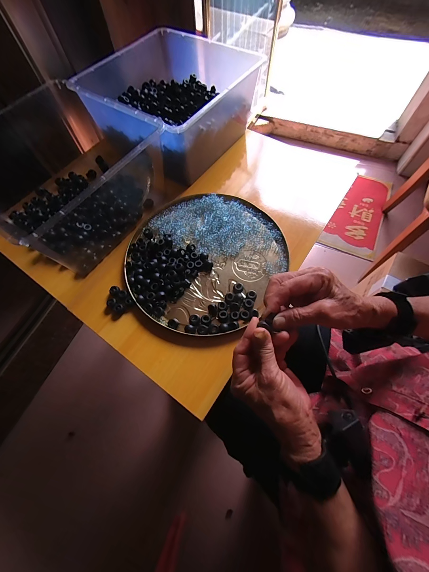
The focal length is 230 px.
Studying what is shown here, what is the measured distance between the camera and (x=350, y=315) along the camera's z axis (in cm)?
26.7

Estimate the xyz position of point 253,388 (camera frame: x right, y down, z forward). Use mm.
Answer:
(44, 117, 269)

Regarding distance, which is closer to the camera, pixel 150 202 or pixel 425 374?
pixel 425 374

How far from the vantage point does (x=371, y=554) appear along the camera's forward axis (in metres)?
0.237

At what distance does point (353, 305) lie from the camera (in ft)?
0.883

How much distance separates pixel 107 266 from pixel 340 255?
96.1 cm

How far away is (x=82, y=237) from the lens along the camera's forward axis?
442 mm

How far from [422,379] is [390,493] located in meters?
0.130

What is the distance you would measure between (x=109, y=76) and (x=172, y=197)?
12.63 inches

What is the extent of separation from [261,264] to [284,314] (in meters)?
0.171

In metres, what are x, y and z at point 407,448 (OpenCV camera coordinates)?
(0.199, 0.168, 0.242)

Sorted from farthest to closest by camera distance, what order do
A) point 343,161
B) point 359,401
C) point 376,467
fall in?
point 343,161, point 359,401, point 376,467

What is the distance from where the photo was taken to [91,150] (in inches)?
22.49

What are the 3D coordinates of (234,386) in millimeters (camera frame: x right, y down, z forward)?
(24, 120, 278)

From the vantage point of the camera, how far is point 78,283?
0.434m

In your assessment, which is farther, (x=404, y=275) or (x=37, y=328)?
(x=37, y=328)

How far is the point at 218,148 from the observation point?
549 millimetres

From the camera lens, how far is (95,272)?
1.447ft

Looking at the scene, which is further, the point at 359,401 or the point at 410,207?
the point at 410,207

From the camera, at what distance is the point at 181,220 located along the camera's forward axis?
0.472 metres

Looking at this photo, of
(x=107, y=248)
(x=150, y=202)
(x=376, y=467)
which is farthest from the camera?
(x=150, y=202)

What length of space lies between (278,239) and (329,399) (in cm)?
29.0

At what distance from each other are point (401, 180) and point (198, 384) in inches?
57.65
